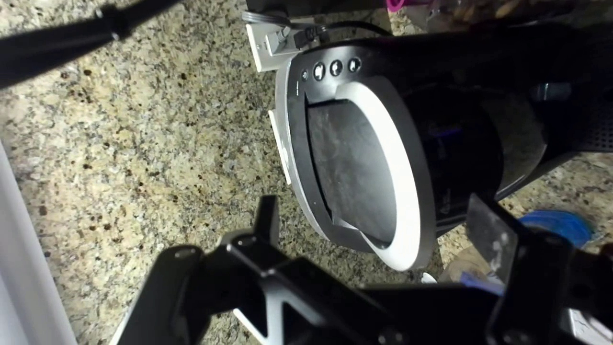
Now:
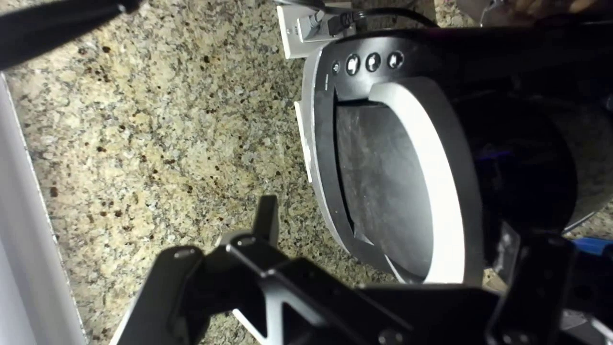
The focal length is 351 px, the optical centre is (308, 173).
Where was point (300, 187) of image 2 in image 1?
[280, 189]
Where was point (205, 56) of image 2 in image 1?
[182, 74]
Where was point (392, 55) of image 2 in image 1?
[352, 61]
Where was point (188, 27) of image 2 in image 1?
[164, 48]
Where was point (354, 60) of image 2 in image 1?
[320, 67]
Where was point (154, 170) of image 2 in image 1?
[140, 183]
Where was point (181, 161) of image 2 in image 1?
[165, 173]
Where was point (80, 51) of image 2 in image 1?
[62, 76]
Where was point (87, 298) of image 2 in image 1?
[81, 311]
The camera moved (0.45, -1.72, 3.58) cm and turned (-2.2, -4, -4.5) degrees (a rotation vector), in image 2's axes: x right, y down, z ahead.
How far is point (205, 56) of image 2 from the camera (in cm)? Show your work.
Match in image 1: (182, 74)
Lens distortion: small
With the camera's turn undone = (182, 74) rotated by (2.2, 4, 4.5) degrees = (216, 53)
Parallax in x = 216 − 205 = 11 px
Pixels from centre = 216 − 308 = -92 px
Depth = (focal length × move right − pixels from centre × move ahead) / parallax = (351 × 0.45 − (-92) × 3.58) / 11 = (157.95 − (-329.36)) / 11 = 487.31 / 11 = 44.3 cm
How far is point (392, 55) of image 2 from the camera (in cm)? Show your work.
Match in image 1: (352, 61)
Lens distortion: small
With the camera's turn undone = (352, 61) rotated by (2.2, 4, 4.5) degrees = (387, 49)
Parallax in y = 49 − 55 = -6 px, too small to triangulate
Depth ≈ 23.7 cm
